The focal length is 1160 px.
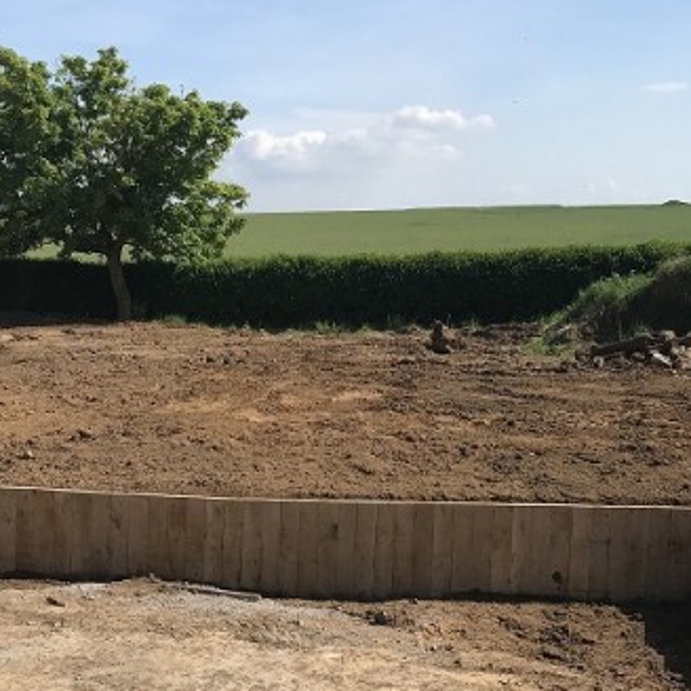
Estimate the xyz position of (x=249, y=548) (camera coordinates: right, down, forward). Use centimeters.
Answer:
(-82, 174, 987)

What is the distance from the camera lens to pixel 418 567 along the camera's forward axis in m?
9.66

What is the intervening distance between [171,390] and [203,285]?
12.4 metres

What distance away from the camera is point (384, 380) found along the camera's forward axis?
1660 centimetres

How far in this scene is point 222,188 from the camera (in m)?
28.4

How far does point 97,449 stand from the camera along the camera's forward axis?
12.3 meters

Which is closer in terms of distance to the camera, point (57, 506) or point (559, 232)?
point (57, 506)

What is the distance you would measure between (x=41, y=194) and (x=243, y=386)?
1198cm

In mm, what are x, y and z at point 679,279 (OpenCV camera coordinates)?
(6034, -1188, 21237)

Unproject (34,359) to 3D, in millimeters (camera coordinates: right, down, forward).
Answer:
(-5372, 241, 20095)

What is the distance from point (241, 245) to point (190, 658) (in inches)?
1372

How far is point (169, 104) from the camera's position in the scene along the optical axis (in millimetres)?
27158

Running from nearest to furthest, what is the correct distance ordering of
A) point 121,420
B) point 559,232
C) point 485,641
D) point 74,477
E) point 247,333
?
1. point 485,641
2. point 74,477
3. point 121,420
4. point 247,333
5. point 559,232

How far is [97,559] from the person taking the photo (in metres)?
10.1

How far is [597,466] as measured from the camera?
1112 cm

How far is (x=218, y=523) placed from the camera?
9.93 m

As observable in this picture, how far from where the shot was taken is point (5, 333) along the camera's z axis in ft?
81.6

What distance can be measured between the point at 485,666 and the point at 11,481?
507 cm

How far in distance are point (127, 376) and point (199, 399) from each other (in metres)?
2.81

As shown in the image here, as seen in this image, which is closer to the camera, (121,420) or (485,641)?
(485,641)

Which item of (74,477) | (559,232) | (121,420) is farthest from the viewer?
(559,232)

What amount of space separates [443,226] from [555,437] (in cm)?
4471

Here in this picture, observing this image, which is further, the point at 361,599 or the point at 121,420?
the point at 121,420
